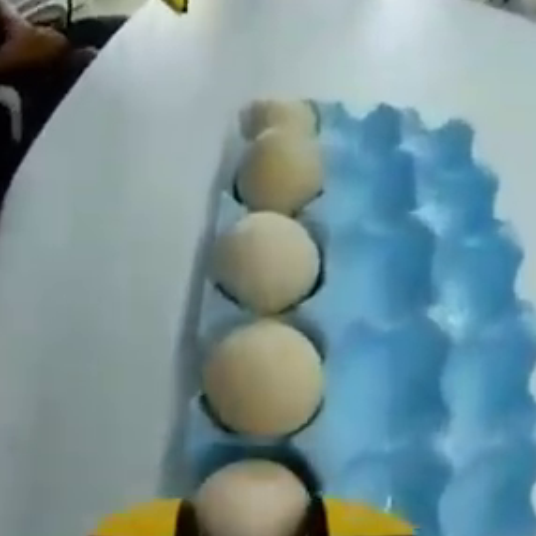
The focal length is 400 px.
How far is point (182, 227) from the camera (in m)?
0.207
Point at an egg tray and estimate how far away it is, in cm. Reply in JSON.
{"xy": [428, 430], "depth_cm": 12.8}
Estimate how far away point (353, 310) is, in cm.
14.7
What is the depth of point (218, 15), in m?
0.338
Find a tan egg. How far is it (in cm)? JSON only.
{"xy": [261, 377], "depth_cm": 12.1}
